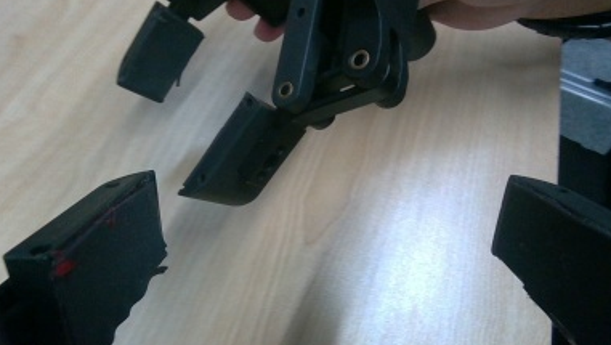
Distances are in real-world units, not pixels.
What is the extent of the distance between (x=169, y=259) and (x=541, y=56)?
0.949 ft

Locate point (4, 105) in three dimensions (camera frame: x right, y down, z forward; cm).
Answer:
(-17.7, -4.0, 19.8)

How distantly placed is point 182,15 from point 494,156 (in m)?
0.193

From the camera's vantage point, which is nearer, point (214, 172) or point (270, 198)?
point (214, 172)

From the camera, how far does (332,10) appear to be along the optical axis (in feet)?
0.338

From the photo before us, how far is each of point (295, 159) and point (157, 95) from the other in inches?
3.16

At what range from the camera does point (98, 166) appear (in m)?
0.186

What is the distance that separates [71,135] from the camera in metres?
0.193

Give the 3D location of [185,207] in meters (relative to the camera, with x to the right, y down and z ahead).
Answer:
(-0.063, 0.019, 0.181)

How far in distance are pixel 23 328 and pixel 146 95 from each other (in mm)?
130

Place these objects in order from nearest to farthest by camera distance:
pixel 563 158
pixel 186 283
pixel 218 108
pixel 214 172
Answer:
pixel 214 172, pixel 186 283, pixel 218 108, pixel 563 158

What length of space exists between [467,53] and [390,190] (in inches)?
5.21

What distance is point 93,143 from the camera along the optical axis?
0.631ft

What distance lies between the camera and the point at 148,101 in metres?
0.209

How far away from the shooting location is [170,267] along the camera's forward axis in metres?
0.167

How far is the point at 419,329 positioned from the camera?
0.166 m

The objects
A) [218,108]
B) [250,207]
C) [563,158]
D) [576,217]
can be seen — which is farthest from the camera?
[563,158]

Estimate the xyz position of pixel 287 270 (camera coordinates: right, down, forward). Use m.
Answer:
(-0.009, 0.049, 0.172)

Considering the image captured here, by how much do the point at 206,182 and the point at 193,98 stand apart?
12.6 centimetres

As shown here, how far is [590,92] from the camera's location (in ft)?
3.374

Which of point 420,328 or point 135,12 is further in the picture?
point 135,12

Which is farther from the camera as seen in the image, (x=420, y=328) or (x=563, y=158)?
(x=563, y=158)

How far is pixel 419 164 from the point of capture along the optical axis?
20.8 centimetres
